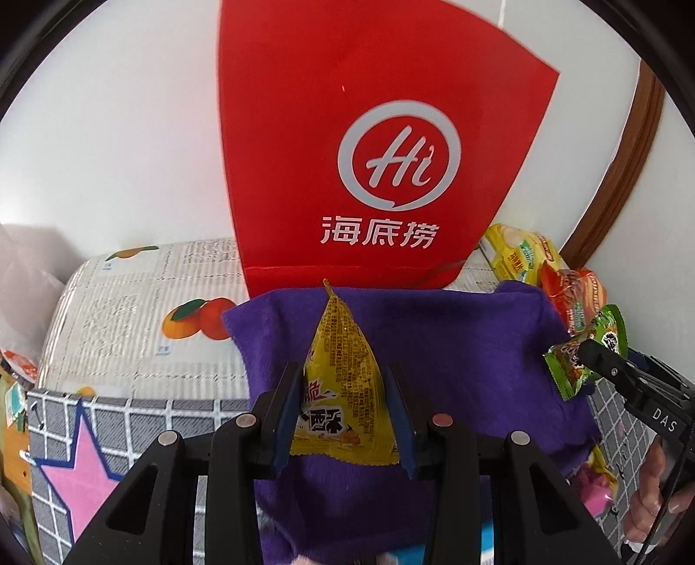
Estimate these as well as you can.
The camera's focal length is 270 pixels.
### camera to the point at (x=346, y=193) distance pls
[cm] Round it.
17 cm, roughly.

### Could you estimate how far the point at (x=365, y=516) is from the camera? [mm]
146 mm or so.

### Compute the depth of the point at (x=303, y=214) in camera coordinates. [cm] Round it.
Its depth is about 18 cm.

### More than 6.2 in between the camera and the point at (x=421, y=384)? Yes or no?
yes

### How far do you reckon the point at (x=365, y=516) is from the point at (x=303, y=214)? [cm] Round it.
Best guess: 22 cm.

